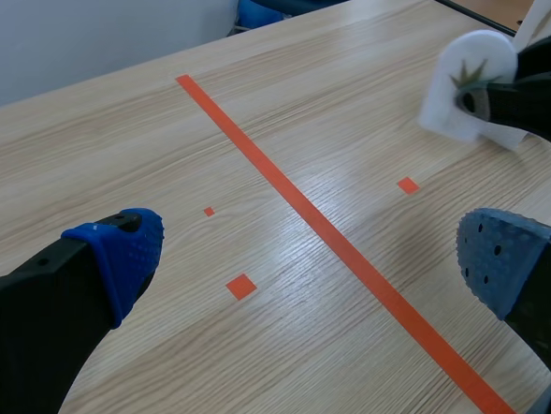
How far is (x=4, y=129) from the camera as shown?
45.1 centimetres

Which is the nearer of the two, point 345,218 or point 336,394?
point 336,394

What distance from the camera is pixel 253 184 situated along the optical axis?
406mm

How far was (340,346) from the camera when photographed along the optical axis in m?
0.300

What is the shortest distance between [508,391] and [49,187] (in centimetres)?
47.1

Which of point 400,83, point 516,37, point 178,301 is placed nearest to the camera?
point 178,301

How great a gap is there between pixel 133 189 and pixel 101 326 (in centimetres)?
33.1

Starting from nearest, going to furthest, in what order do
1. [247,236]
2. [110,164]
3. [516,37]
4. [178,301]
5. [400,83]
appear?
[178,301], [247,236], [110,164], [516,37], [400,83]

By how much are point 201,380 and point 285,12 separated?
1437 mm

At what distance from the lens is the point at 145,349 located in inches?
11.64

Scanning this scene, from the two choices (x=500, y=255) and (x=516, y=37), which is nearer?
(x=500, y=255)

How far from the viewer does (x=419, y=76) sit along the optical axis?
0.546m

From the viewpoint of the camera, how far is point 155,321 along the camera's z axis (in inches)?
12.22

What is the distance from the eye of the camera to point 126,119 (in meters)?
0.469

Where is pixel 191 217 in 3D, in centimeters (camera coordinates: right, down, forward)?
(-8.6, 1.1, 37.7)

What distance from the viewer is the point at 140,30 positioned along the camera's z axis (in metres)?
1.359

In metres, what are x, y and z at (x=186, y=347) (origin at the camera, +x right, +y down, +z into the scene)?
(-0.072, 0.114, 0.298)

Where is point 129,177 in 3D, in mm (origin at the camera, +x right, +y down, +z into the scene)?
(-161, -33, 409)

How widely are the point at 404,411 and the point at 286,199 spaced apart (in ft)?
0.724

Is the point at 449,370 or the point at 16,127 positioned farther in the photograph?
the point at 16,127

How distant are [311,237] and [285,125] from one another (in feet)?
0.563

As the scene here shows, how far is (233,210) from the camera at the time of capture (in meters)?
0.384

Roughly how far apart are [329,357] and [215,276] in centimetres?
12.2
